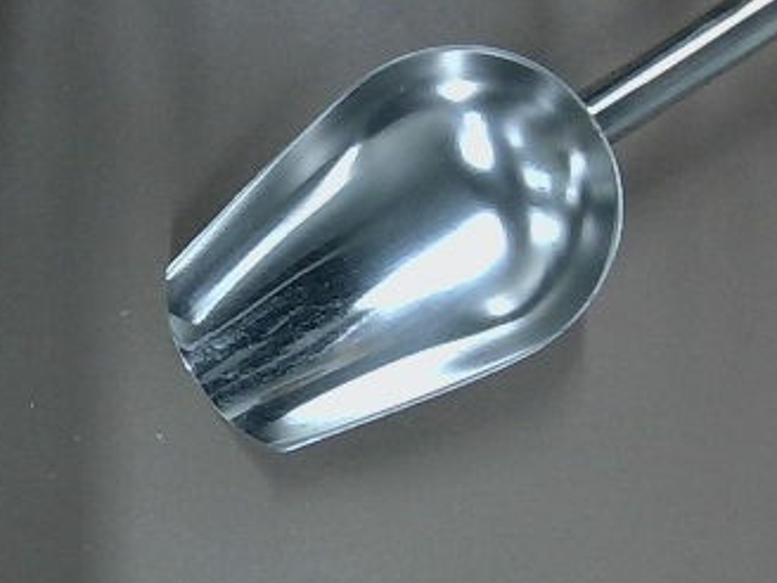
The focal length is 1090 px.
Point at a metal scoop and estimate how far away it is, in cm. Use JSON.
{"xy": [406, 245], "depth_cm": 34.1}
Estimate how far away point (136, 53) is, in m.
0.365
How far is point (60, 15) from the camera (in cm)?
36.5
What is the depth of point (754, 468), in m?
0.368
